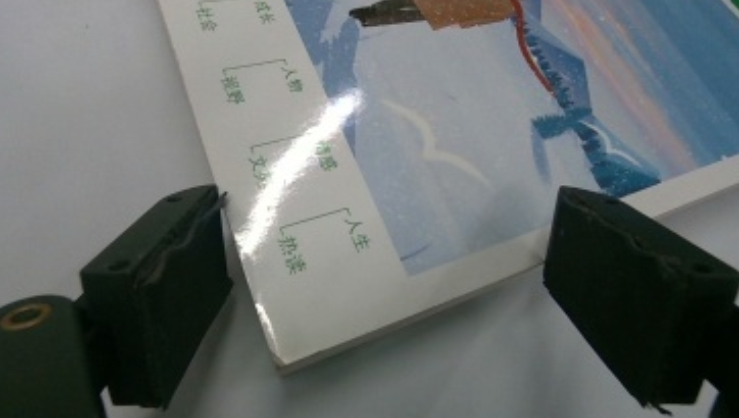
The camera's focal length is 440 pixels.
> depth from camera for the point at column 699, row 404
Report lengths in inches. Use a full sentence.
The estimated depth of the point at column 699, row 404 from the camera is 4.4 inches.
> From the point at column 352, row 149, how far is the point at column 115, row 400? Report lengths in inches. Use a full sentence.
The distance from the point at column 352, row 149 to the point at column 115, row 400 is 2.7 inches.
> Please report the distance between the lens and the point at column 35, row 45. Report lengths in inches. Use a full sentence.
From where the picture was taken, the point at column 35, row 45 is about 4.8 inches away.
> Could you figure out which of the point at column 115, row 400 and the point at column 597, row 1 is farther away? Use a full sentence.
Of the pair the point at column 115, row 400 and the point at column 597, row 1, the one farther out is the point at column 597, row 1.
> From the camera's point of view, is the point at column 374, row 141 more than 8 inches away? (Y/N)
N
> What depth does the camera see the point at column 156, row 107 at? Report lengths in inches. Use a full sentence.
Along the camera's viewing axis, the point at column 156, row 107 is 4.8 inches out.
